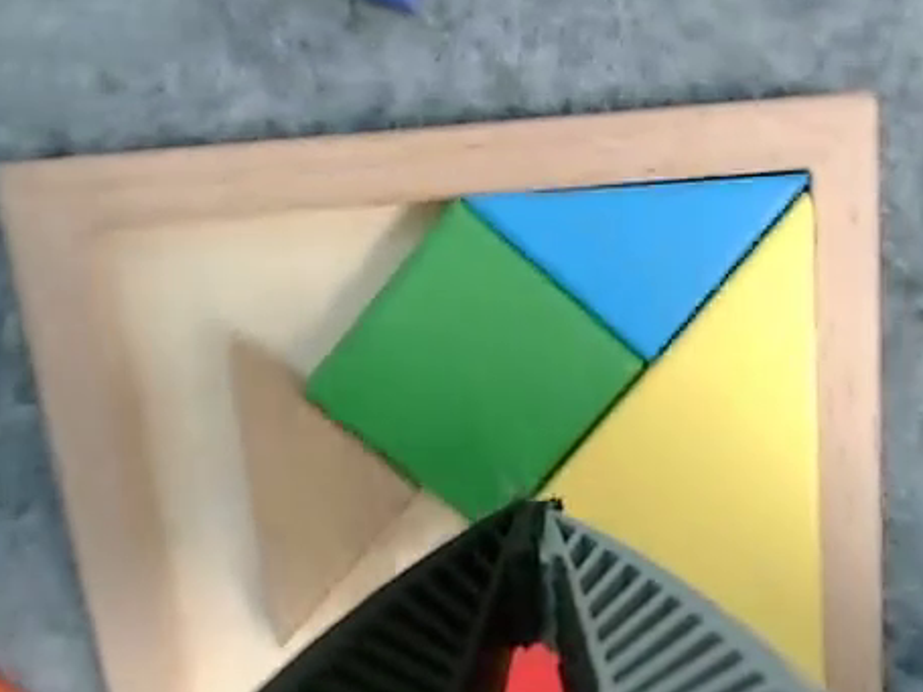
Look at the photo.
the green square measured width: 3.5 centimetres.
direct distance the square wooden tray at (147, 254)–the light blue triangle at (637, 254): 7.0 centimetres.
